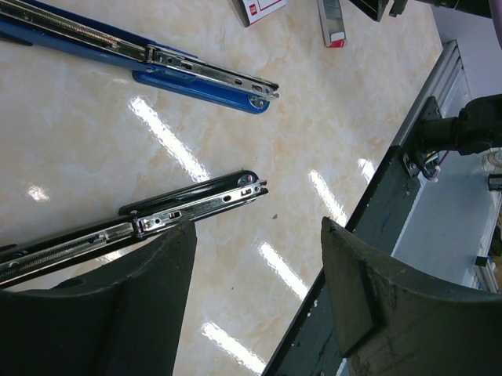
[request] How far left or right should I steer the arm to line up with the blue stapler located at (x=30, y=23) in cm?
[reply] left: 15.0
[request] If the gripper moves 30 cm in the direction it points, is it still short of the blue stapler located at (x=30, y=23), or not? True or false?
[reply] false
